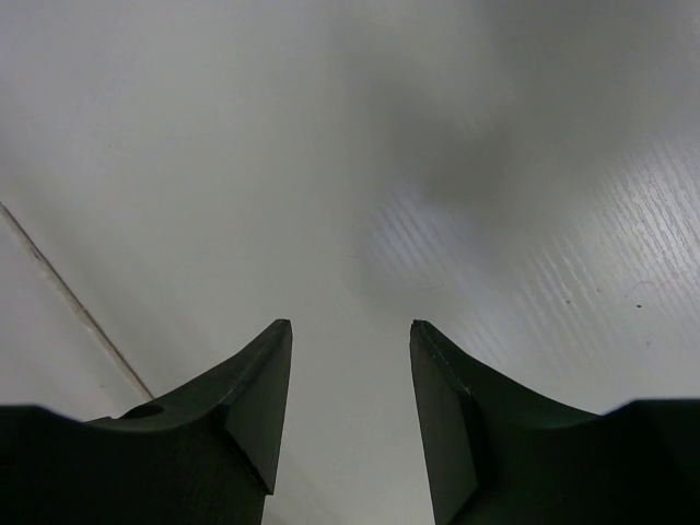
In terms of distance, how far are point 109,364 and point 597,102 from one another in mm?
378

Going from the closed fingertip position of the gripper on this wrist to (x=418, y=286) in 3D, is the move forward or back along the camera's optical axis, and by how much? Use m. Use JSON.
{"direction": "forward", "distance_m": 0.063}

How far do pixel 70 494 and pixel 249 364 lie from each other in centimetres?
6.2

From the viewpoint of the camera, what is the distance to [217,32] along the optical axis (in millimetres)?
202

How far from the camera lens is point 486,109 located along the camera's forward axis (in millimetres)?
169

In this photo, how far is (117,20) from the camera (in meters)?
0.22

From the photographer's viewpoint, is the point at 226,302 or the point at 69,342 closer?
the point at 226,302

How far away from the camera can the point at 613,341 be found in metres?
0.18

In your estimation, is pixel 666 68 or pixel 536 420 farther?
pixel 666 68

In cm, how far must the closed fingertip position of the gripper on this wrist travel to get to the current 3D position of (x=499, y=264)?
8.2

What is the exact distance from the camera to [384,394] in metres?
0.25

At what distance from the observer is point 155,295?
0.977 ft

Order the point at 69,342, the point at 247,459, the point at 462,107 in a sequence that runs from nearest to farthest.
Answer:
the point at 247,459, the point at 462,107, the point at 69,342

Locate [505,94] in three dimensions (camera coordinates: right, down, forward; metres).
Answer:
(0.057, -0.067, 0.164)

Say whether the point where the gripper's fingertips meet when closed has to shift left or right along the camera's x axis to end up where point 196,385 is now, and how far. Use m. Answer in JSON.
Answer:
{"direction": "left", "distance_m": 0.031}

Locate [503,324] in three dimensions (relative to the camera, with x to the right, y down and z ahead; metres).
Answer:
(0.068, 0.026, 0.202)

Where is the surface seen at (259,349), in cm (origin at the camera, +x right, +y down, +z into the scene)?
(-2.6, 2.2, 11.4)

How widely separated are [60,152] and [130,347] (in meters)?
0.15

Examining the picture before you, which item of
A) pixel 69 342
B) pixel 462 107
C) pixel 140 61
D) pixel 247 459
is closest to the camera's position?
pixel 247 459

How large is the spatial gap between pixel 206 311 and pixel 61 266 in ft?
0.47

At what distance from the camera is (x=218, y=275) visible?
0.869 feet

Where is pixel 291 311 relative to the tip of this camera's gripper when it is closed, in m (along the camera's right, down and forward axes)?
(-0.036, 0.004, 0.103)

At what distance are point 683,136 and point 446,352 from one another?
0.389 ft

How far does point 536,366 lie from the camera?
0.668 feet

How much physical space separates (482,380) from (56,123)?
30.5 centimetres

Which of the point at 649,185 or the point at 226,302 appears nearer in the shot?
the point at 649,185

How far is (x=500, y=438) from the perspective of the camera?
0.06m
